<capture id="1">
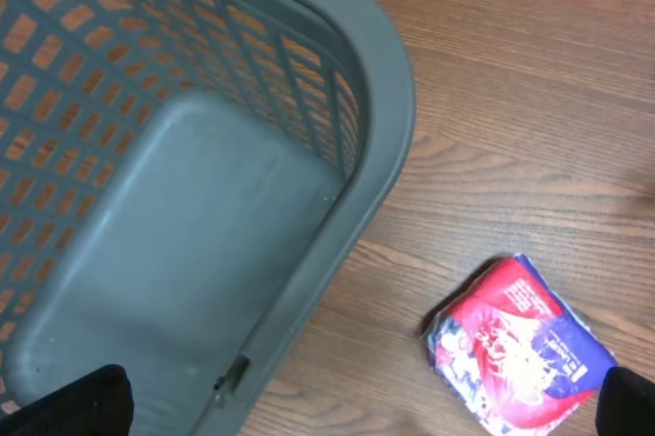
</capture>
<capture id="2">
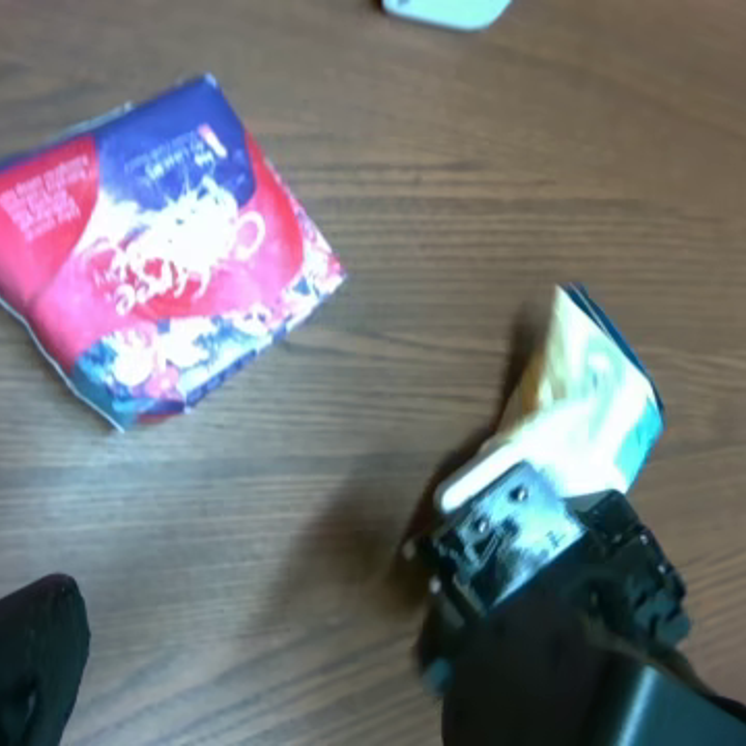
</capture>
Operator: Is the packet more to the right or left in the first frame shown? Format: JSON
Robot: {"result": "right"}
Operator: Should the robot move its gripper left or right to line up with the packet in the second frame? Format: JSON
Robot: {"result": "left"}
